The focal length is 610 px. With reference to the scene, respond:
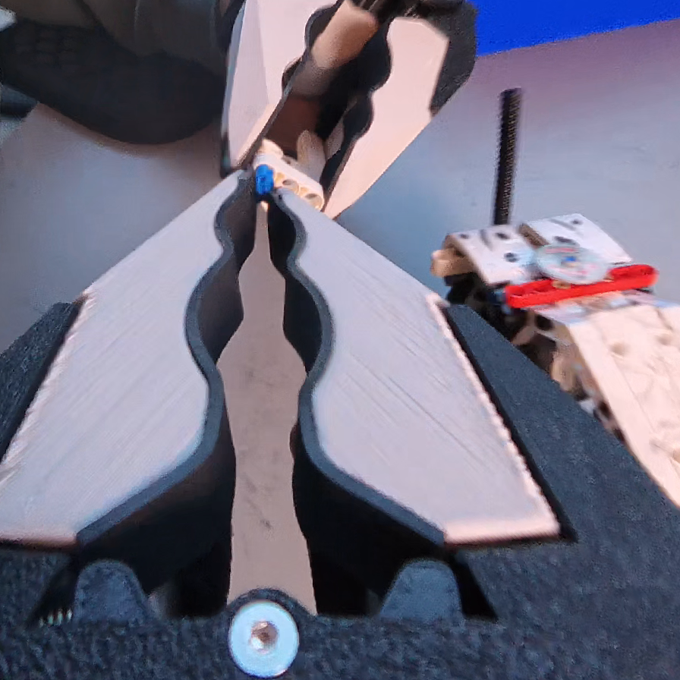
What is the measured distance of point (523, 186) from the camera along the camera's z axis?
0.359 metres

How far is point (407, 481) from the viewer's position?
74 millimetres

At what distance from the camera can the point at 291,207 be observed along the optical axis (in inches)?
4.71

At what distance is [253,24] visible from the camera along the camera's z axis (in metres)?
0.178

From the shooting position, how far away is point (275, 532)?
9.45 inches

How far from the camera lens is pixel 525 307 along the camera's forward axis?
0.697 feet

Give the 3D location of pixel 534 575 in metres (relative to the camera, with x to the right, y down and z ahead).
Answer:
(0.018, 0.022, 0.067)

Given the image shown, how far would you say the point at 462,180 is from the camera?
0.356 metres

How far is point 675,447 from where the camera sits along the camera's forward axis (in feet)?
0.602

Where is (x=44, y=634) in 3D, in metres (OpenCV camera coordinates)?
(-0.026, 0.024, 0.054)

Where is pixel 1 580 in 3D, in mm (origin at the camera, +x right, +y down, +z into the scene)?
(-33, 23, 60)

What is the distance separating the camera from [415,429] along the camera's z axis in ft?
0.260
